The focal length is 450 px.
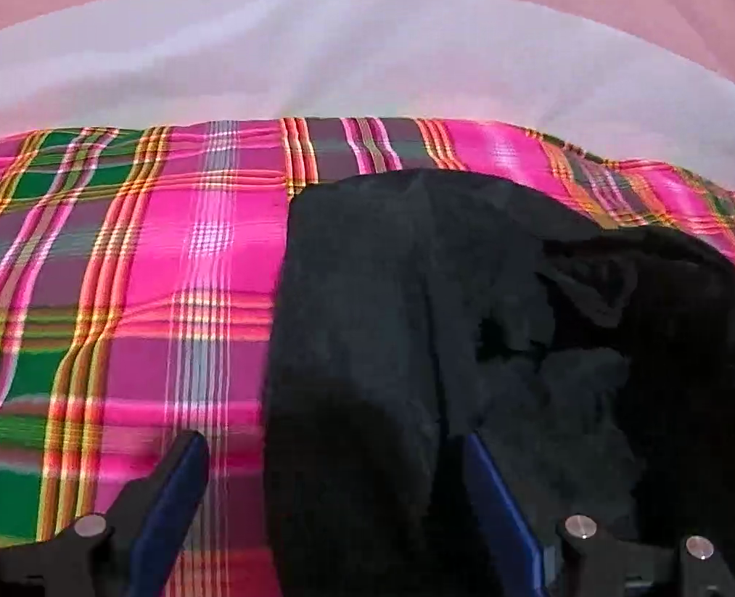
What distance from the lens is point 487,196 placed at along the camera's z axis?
0.254 metres

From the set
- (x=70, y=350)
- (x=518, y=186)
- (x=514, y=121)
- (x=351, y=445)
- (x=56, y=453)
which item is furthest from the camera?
(x=514, y=121)

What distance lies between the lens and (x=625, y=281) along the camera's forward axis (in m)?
0.198

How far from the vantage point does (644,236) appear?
7.19 inches

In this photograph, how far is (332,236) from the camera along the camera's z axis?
0.457ft

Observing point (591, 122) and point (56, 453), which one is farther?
point (591, 122)

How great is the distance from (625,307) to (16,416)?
31.9cm

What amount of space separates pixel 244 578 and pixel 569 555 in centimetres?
14.3

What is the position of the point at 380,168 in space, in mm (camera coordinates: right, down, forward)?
(12, -111, 370)

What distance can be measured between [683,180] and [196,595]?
0.689 m

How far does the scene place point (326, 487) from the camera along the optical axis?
11.9cm

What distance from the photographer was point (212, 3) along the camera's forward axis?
0.335m

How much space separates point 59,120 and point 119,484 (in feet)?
1.349

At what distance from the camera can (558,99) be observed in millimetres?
454

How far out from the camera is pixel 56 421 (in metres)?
0.177

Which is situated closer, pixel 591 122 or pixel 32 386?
pixel 32 386

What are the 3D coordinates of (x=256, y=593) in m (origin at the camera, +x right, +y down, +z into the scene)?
(-0.044, 0.121, 0.150)

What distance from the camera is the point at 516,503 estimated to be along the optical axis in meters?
0.080

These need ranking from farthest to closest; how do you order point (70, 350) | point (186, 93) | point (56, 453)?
point (186, 93), point (70, 350), point (56, 453)

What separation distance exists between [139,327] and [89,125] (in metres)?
0.310

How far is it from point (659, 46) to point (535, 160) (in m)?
0.262

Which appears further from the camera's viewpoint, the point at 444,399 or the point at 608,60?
the point at 608,60

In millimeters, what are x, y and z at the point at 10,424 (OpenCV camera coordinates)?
(-181, 63, 167)
